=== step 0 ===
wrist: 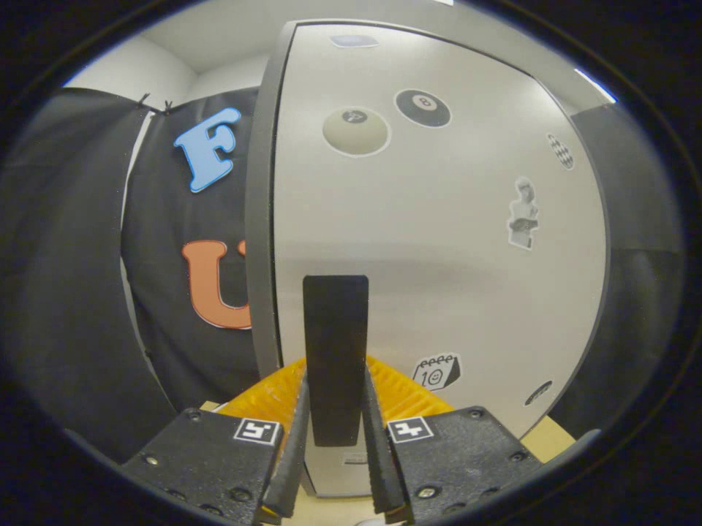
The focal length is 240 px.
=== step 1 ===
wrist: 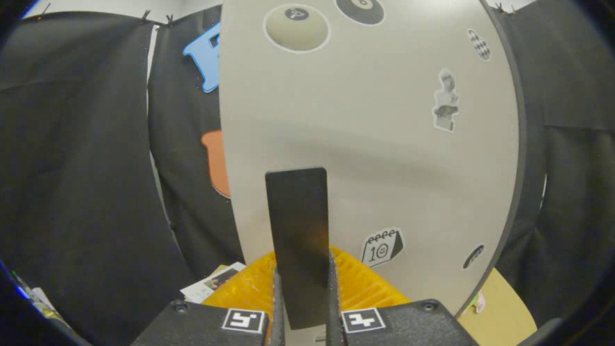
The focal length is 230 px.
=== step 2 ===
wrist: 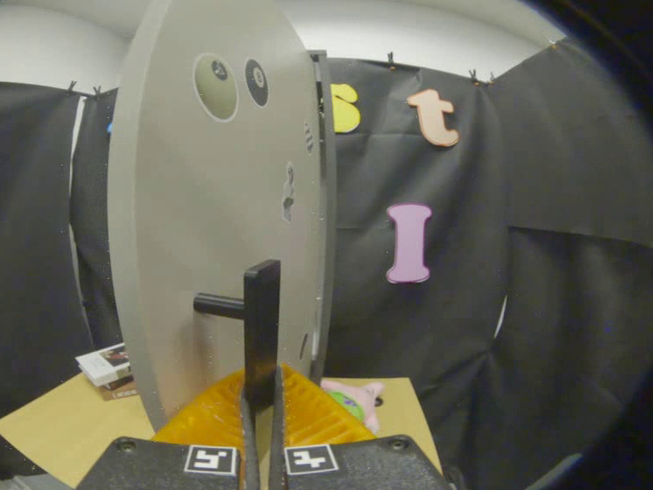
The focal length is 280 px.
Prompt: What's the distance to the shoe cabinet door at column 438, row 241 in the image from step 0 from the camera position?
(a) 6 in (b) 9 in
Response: (a)

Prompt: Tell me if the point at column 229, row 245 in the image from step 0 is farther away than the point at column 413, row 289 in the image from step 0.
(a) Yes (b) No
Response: (a)

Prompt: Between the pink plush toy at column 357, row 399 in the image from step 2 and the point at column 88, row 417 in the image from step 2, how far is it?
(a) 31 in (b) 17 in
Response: (a)

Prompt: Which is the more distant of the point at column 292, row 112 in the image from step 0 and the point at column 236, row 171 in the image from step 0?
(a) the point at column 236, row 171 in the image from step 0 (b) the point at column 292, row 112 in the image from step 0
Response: (a)

